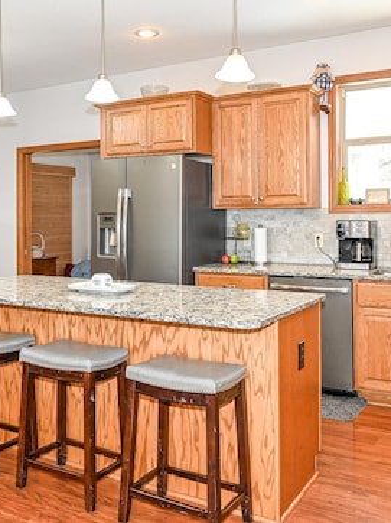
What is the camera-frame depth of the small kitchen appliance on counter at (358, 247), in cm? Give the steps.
Edge pixels: (356, 219), (356, 268)
Physical size across the line of sight ≈ 34.9 cm
Apparent size = 268 - 219 = 49 px
Focal length ≈ 590 px
Distance from the camera = focal length * physical size / apparent size = 590 * 34.9 / 49 = 420.2 cm
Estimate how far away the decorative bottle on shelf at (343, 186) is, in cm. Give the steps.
Edge pixels: (342, 167), (344, 205)
Physical size across the line of sight ≈ 28.7 cm
Apparent size = sqrt((344 - 342)^2 + (205 - 167)^2) = 38 px
Distance from the camera = focal length * physical size / apparent size = 590 * 28.7 / 38 = 445.6 cm
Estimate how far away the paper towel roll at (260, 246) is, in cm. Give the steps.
Edge pixels: (260, 226), (260, 266)
Physical size across the line of sight ≈ 31.8 cm
Apparent size = 266 - 226 = 40 px
Distance from the camera = focal length * physical size / apparent size = 590 * 31.8 / 40 = 469.1 cm
